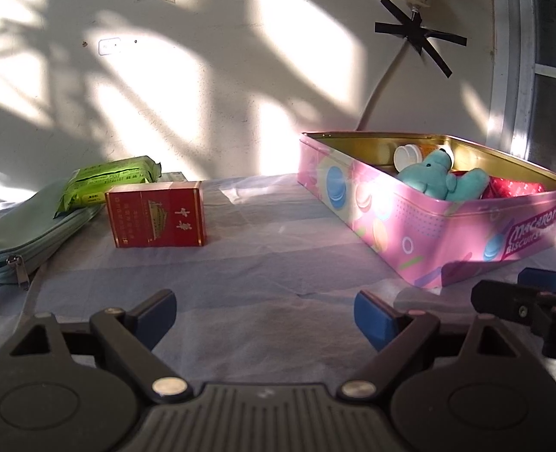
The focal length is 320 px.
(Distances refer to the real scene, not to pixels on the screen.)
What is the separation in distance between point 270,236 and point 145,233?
0.117 meters

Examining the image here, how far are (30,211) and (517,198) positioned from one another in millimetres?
493

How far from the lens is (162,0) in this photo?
13.77 inches

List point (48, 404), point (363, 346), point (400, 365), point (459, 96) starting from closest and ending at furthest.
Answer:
point (48, 404)
point (400, 365)
point (363, 346)
point (459, 96)

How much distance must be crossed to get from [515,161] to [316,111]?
334 mm

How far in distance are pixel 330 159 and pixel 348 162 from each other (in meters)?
0.043

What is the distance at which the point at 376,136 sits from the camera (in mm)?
502

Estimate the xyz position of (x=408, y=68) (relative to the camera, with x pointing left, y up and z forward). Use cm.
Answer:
(-23.9, 28.3, 49.7)

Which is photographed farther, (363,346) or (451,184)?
(451,184)

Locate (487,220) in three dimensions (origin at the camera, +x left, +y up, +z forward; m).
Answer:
(-0.165, 0.004, 0.213)

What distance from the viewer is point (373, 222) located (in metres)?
0.279

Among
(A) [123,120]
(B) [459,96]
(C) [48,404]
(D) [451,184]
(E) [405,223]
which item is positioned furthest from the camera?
(B) [459,96]

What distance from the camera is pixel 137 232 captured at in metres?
0.274

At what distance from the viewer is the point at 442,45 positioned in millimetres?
492

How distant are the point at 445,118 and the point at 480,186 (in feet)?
1.111

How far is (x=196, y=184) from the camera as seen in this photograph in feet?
0.892

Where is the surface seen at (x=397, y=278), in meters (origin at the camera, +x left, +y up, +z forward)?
(-0.096, -0.042, 0.242)

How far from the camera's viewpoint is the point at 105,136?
0.416 meters

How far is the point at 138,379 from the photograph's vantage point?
0.199 feet

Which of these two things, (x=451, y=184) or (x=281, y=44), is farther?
(x=281, y=44)

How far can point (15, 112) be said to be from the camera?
0.348 metres

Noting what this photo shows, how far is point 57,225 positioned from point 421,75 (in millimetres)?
611

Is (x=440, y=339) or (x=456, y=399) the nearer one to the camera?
(x=456, y=399)
